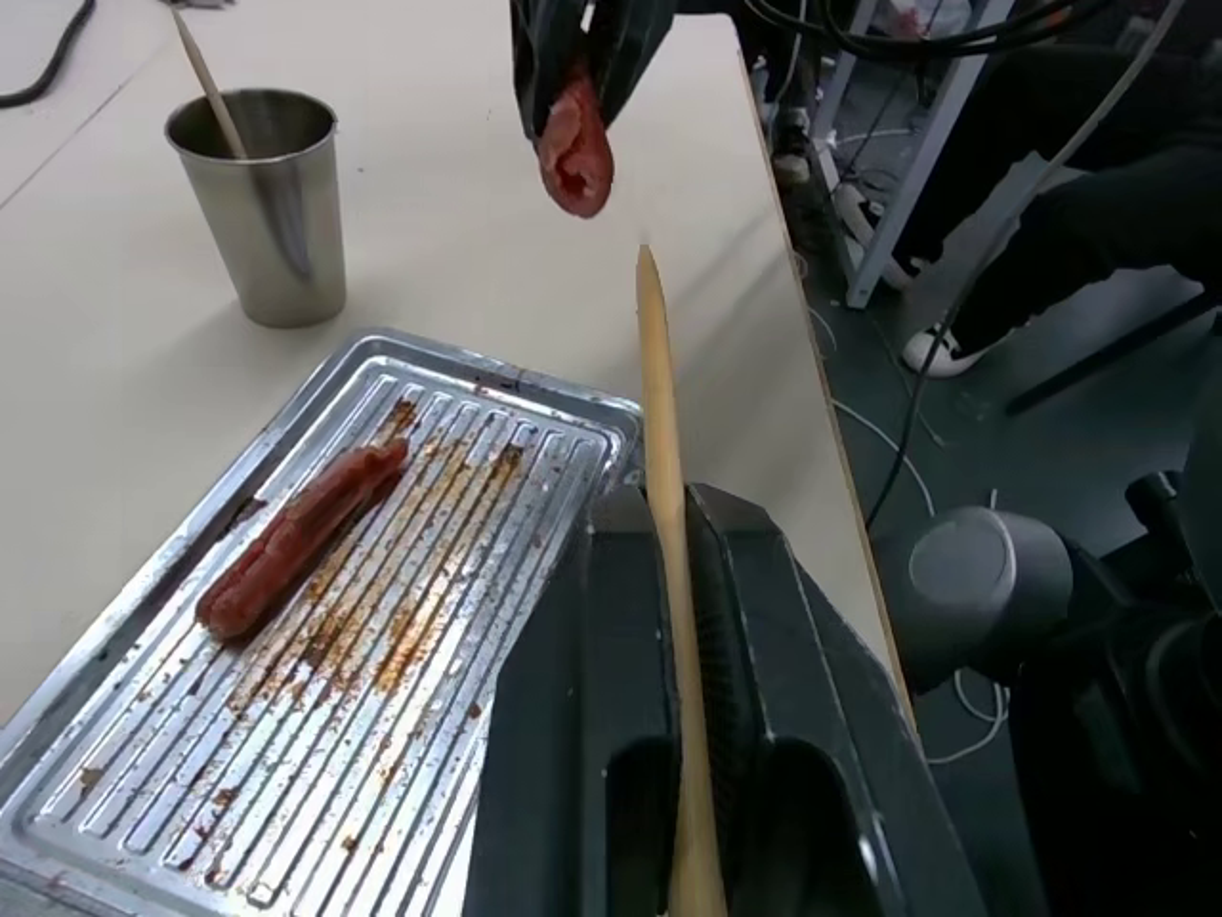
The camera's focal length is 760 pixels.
**Question:** Should I advise someone starting from the silver cup to search to the left in the image for the sausage?
**Answer:** no

**Question:** If both were moved onto an empty tray, which would take up more of its surface, the sausage or the silver cup?
**Answer:** the silver cup

**Question:** If I want a cropped picture showing the sausage without the silver cup, should I cut from the left or right side?
**Answer:** left

**Question:** Standing equally far from each, which of the sausage or the silver cup would call for the longer focal length to fill the shot?
**Answer:** the sausage

**Question:** With focus locked on the sausage, does the silver cup sit behind the focus or in front of the focus?
**Answer:** behind the focus

